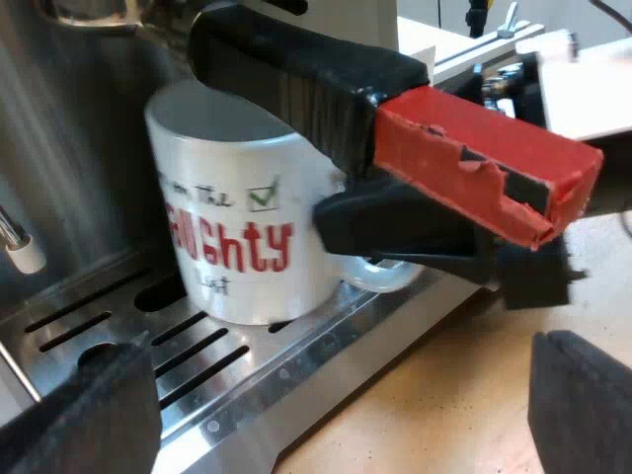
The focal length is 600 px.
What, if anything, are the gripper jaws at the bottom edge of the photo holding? Nothing
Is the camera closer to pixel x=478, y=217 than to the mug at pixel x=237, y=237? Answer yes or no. Yes
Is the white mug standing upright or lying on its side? The white mug is standing upright.
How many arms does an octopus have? An octopus has eight arms.
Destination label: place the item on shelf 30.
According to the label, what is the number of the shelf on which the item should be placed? The item should be placed on shelf 30.
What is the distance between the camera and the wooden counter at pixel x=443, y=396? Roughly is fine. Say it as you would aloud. Three hundred twelve millimetres
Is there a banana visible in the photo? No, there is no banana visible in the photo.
